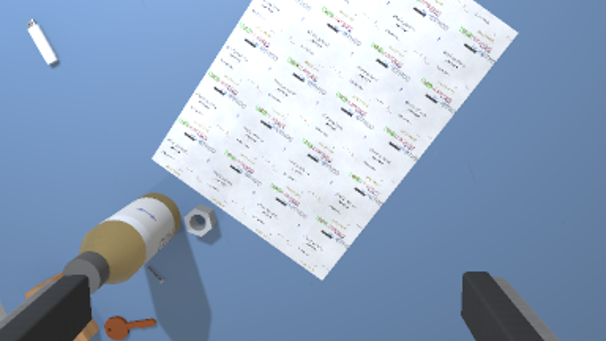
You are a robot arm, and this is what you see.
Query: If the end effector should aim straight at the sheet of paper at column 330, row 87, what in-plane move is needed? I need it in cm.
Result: Right: 2.4 cm; up: 3.5 cm.
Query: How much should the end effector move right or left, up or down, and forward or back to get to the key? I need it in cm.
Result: Left: 19.8 cm; down: 22.4 cm; forward: 33.1 cm.
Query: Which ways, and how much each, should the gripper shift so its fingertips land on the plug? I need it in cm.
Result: Left: 25.5 cm; up: 7.6 cm; forward: 32.6 cm.
